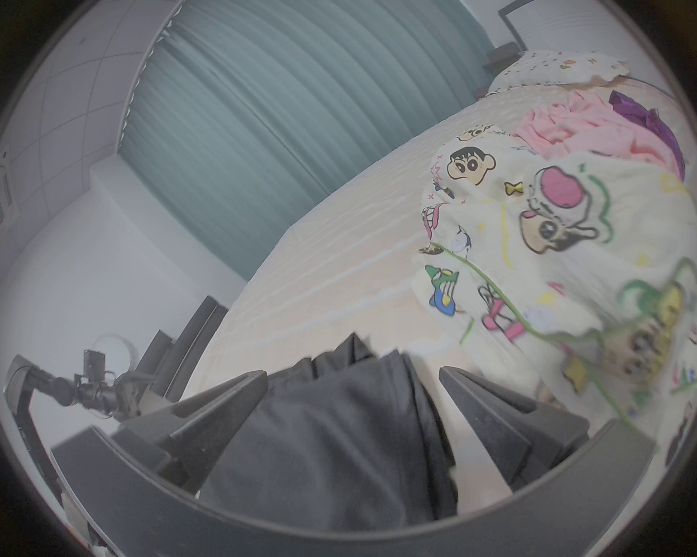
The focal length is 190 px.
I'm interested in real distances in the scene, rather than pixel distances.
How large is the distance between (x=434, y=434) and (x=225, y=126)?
1.995 meters

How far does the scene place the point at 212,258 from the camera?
204.5 centimetres

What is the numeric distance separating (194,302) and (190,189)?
1.285 meters

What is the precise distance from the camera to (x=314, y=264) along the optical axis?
43.1 cm

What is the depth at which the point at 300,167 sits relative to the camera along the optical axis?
1.351 metres

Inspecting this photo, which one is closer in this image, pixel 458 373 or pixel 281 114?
pixel 458 373

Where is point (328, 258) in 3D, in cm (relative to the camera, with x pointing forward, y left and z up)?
(39.9, 4.1, 4.4)

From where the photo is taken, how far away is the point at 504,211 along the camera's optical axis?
0.317 ft

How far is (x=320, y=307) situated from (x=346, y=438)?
0.198 m

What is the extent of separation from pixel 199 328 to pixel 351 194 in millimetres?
2067

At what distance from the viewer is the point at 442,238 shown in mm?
155

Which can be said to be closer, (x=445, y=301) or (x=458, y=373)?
(x=458, y=373)

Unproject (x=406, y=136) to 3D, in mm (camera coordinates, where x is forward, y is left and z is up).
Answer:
(1107, -408, 1005)

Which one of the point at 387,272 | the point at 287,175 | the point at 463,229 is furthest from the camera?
the point at 287,175

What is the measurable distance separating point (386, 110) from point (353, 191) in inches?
33.60

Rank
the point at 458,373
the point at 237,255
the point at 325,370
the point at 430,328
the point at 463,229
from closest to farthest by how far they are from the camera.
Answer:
the point at 458,373 < the point at 463,229 < the point at 430,328 < the point at 325,370 < the point at 237,255

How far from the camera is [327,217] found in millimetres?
712

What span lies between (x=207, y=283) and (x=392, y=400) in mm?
2461

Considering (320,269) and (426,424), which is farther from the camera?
(320,269)

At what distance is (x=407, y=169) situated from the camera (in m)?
0.484

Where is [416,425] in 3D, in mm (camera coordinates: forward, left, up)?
(94, -41, -89)

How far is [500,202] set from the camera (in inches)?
4.05

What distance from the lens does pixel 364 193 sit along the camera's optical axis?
59.8 cm
